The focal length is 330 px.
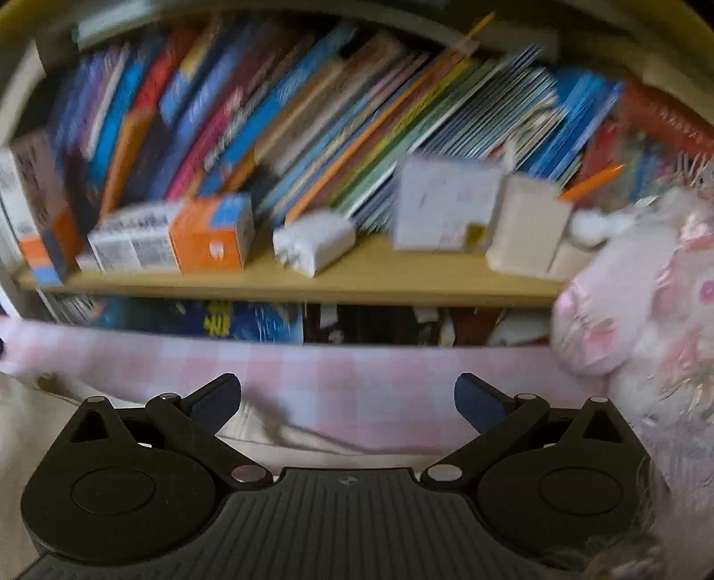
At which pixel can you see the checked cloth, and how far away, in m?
(357, 375), 0.226 m

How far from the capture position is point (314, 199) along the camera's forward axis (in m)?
0.261

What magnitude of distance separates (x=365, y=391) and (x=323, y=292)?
0.077m

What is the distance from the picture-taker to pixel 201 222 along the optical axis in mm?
230

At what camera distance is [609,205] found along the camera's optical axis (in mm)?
209

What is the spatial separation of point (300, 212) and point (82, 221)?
238 millimetres

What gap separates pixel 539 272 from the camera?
0.243 metres

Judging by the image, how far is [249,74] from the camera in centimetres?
19.4

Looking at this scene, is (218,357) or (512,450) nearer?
(512,450)

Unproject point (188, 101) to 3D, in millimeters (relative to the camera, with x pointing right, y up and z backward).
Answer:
(-122, 153, -207)

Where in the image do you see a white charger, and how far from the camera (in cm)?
[313,246], 23.3 cm

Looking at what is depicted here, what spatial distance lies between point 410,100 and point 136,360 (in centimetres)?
29.1

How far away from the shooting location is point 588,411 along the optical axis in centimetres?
6.8

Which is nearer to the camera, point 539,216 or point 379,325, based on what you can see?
point 539,216

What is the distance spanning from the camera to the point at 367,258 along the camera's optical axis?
26.1 cm

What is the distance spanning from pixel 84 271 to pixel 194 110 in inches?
7.18

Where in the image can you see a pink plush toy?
[647, 290]

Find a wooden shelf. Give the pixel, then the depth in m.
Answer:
(379,281), 0.243 m

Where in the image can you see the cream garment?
(27,428)

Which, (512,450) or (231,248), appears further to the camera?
(231,248)

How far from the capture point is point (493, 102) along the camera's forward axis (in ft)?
0.668

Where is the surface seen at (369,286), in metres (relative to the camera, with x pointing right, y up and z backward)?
(0.018, 0.008, -0.241)
